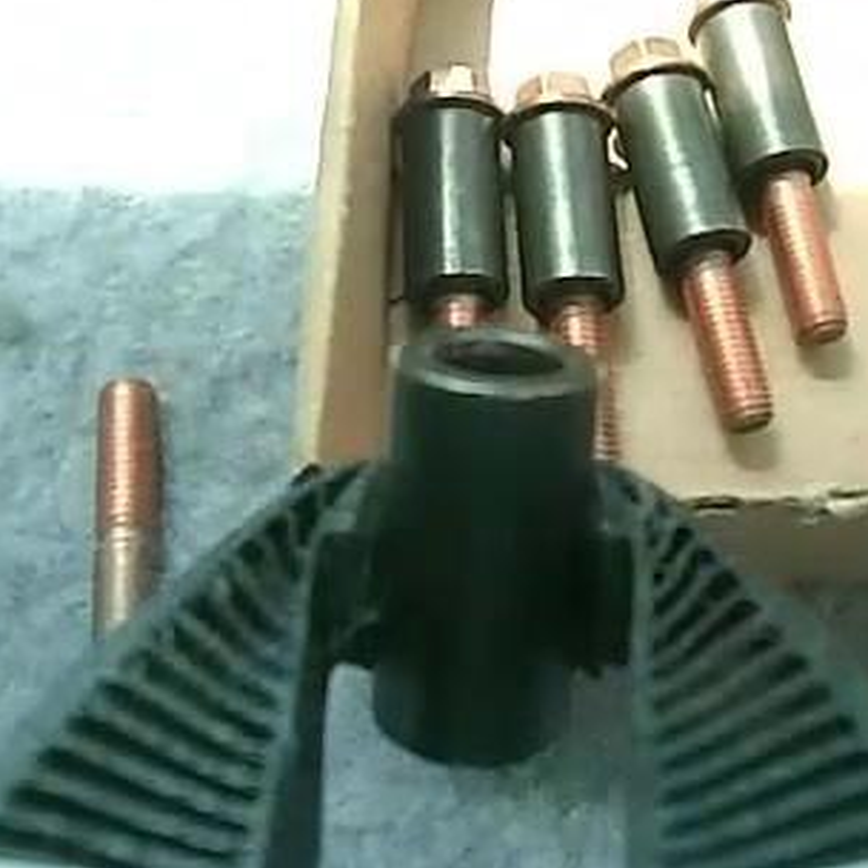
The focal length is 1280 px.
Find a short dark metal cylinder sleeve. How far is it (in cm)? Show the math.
Location: (489, 495)
Opposite edges: (460, 764), (496, 329)
Span in pixels = √((496 − 460)² + (764 − 329)²) = 436 px
Actual span ≈ 4.0 cm
Distance from the camera = focal length × actual span / span in pixels = 1280 × 4.0 / 436 = 11.7 cm
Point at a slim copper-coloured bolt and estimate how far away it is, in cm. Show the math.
Location: (709, 289)
Opposite edges: (700, 259), (752, 428)
Span in pixels = √((752 − 700)² + (428 − 259)²) = 177 px
Actual span ≈ 3.1 cm
Distance from the camera = focal length × actual span / span in pixels = 1280 × 3.1 / 177 = 22.4 cm
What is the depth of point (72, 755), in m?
0.09
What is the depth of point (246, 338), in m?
0.23
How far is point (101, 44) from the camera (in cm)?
26.0
